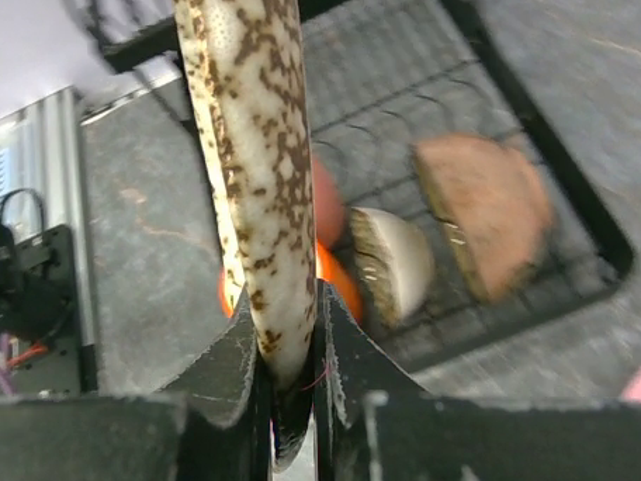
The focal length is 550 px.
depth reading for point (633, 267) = 366mm
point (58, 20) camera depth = 624mm
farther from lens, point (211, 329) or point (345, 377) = point (211, 329)
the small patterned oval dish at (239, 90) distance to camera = 80mm
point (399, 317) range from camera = 405mm
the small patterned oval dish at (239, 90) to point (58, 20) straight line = 664mm
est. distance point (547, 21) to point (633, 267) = 295mm
